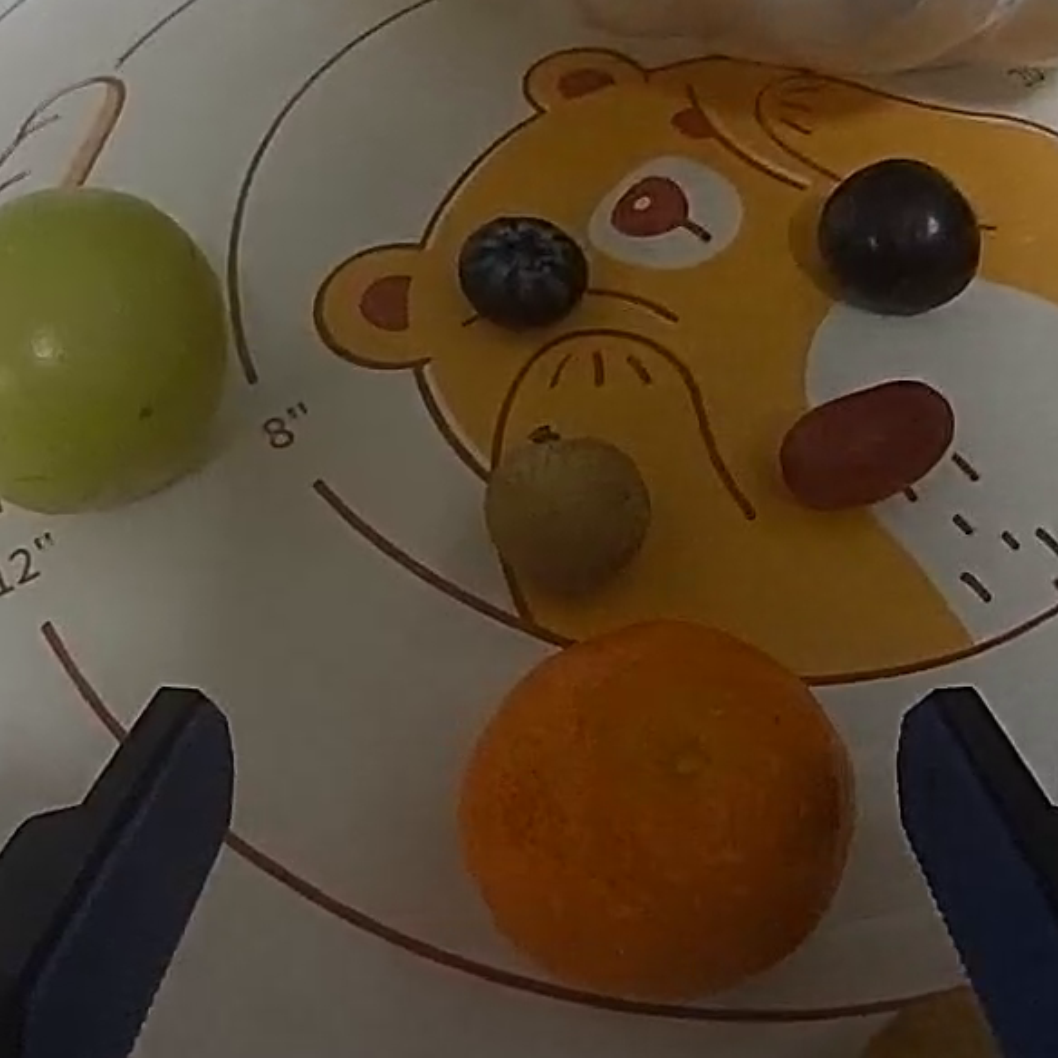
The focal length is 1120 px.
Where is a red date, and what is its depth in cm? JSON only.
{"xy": [866, 442], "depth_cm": 16.7}
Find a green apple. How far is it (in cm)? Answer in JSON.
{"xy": [75, 346], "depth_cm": 14.0}
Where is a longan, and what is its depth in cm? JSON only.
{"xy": [567, 515], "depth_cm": 15.4}
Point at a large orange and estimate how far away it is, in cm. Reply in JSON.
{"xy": [654, 805], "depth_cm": 11.3}
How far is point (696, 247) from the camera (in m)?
0.21
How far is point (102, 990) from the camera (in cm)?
7.6
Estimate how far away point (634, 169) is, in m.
0.22
